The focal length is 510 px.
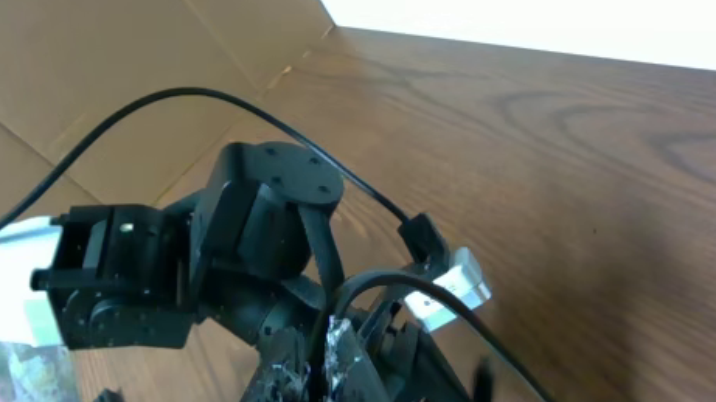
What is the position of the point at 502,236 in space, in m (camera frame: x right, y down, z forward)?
(0.149, 0.037, 0.548)

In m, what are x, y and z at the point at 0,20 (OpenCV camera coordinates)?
(-0.575, -0.291, 0.742)

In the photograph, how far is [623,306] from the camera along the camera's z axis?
1.468 feet

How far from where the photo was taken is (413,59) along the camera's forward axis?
84.3 cm

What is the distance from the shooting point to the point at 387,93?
2.687ft

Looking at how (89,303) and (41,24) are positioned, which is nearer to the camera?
(89,303)

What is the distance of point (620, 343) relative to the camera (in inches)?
16.96

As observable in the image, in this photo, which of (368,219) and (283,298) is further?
(368,219)

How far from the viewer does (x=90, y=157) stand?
89.2cm

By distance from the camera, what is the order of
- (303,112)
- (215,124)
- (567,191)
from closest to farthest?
(567,191), (303,112), (215,124)

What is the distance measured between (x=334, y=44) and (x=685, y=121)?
2.171 ft

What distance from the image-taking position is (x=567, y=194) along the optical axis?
542 mm

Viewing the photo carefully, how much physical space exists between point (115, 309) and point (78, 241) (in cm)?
5.1

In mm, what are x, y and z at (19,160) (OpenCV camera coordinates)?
(-603, -72, 831)

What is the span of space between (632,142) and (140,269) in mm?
495

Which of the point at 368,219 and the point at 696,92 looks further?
the point at 368,219

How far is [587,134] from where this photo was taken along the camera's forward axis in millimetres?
579

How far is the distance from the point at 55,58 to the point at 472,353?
80.1 cm

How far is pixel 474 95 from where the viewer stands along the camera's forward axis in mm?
710

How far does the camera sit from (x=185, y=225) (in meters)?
0.308

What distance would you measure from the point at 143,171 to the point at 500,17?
0.693 metres

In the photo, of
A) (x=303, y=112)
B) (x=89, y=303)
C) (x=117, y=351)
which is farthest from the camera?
(x=303, y=112)

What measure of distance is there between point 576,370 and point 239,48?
32.19 inches
